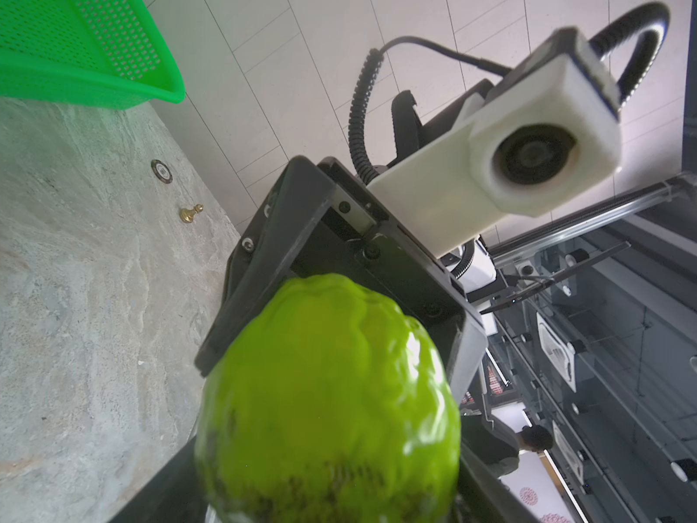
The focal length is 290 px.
Prompt: distance camera the brass knob at x=191, y=212
Tell me briefly.
Response: The range from the camera to the brass knob at x=191, y=212 is 479 mm.

Prompt: Judging by depth only, is point x=190, y=236 nearer to the viewer than point x=125, y=352?
Response: no

Prompt: Does point x=249, y=28 fall at a range of less than 300 mm from the camera?
Response: no

Prompt: Range to point x=47, y=256? Tell me briefly.
Response: Relative to the camera, point x=47, y=256 sits at a depth of 264 mm.

Prompt: How far from the camera would you say point x=162, y=29 is? Tell me briefly.
Response: The range from the camera to point x=162, y=29 is 516 mm.

